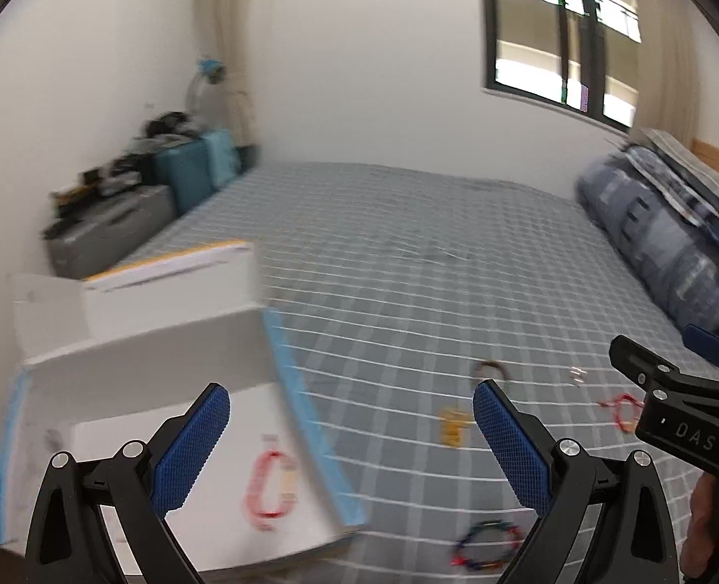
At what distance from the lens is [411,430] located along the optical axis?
31.1 cm

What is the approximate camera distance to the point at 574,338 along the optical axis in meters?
0.442

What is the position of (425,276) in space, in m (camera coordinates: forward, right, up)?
(0.606, 0.133, 0.031)

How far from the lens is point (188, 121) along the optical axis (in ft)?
2.976

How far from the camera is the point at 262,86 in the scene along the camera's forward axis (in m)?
1.052

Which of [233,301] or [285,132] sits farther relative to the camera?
[285,132]

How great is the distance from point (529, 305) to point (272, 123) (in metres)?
1.218

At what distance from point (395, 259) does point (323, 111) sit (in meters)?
0.830

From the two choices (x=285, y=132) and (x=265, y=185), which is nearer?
(x=265, y=185)

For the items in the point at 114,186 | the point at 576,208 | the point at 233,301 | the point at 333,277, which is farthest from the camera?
the point at 576,208

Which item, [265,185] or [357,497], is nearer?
[357,497]

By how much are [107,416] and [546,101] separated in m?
1.534

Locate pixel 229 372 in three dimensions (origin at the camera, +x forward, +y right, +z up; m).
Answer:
(0.325, -0.153, -0.094)

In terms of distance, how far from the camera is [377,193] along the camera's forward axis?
3.244 feet

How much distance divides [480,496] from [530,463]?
250mm

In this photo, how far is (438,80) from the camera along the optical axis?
3.050 feet

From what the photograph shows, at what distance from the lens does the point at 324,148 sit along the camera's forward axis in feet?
3.875

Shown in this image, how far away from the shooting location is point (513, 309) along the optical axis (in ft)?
1.700

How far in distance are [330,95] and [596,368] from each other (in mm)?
1248

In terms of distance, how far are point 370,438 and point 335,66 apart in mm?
1263

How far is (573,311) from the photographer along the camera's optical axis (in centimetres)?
52.0

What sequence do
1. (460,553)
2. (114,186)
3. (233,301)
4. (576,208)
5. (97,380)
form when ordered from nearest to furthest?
(460,553) < (97,380) < (233,301) < (114,186) < (576,208)

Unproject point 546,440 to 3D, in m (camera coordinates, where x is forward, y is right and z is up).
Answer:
(0.067, 0.054, -0.041)
